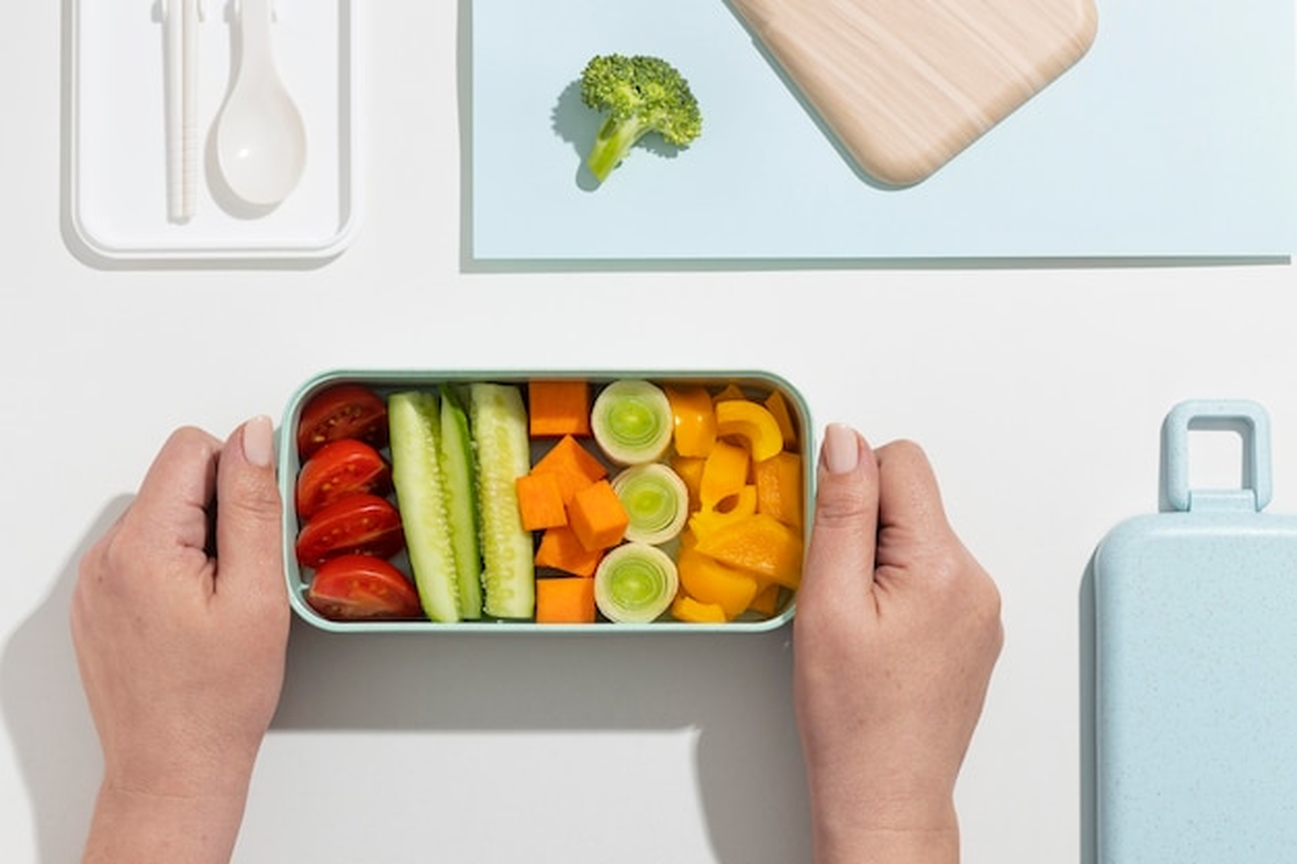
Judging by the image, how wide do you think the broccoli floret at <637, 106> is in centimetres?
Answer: 3.7 cm
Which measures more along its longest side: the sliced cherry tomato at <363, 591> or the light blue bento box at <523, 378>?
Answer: the light blue bento box
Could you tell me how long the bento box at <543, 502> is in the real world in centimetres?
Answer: 18.6 cm
